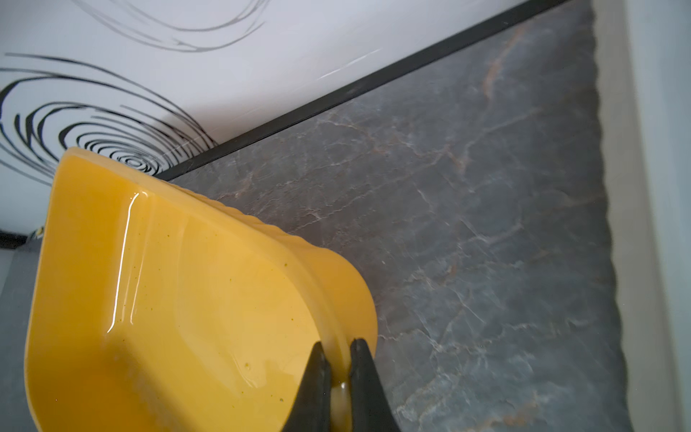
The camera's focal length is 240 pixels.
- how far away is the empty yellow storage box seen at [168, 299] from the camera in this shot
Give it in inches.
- about 9.9in
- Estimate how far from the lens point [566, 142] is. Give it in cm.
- about 17.6cm
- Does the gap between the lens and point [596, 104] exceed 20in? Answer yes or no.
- no
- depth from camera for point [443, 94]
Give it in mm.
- about 223mm
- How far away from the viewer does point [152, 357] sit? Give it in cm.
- about 25.8cm
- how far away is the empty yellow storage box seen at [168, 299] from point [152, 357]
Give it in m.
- about 0.064m
